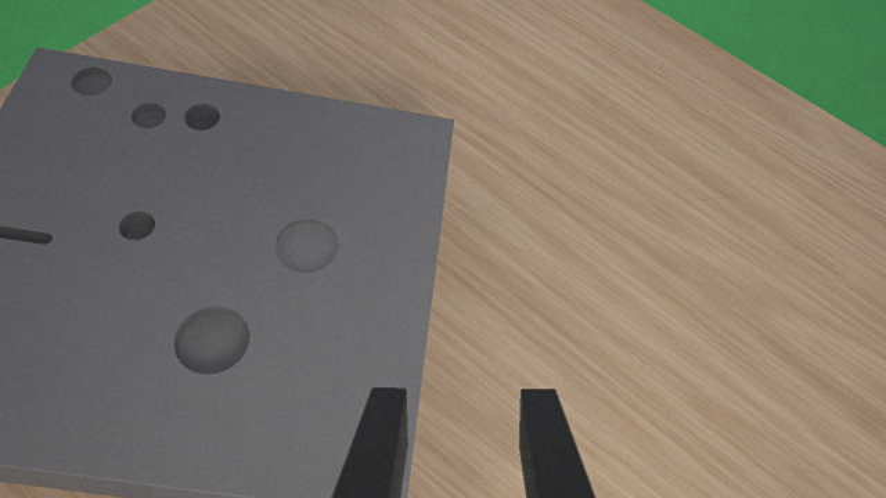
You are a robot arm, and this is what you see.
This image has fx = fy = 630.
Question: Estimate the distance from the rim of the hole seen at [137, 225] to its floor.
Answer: around 0.9cm

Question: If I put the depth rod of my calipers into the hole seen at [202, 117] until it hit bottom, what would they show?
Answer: around 1.0cm

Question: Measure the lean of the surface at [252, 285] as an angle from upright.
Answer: around 90°

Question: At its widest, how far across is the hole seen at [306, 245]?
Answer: around 2.7cm

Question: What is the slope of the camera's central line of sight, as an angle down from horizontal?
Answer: around 60°

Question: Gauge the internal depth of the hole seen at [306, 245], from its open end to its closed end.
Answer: around 0.3cm

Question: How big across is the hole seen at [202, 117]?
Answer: around 1.6cm

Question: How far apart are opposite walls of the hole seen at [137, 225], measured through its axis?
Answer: around 1.5cm

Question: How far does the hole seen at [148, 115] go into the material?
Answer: around 0.6cm

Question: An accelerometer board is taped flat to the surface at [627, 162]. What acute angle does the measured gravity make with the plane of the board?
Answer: around 90°

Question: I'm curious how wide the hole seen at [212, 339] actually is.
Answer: around 2.9cm

